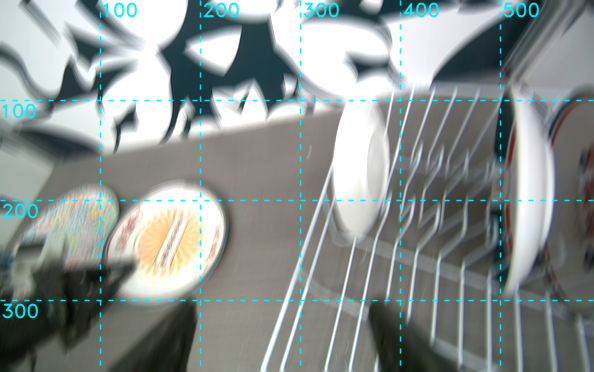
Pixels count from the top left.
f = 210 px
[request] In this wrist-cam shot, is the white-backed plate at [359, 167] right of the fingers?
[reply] Yes
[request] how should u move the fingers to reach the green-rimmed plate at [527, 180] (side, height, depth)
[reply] Move the gripper 17.9 centimeters to the right, 2.5 centimeters up and 7.5 centimeters forward.
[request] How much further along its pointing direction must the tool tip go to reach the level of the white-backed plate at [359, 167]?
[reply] 15.4 centimeters ahead.
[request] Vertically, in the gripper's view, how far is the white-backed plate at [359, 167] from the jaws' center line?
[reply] Nudge it 0.3 centimeters up.
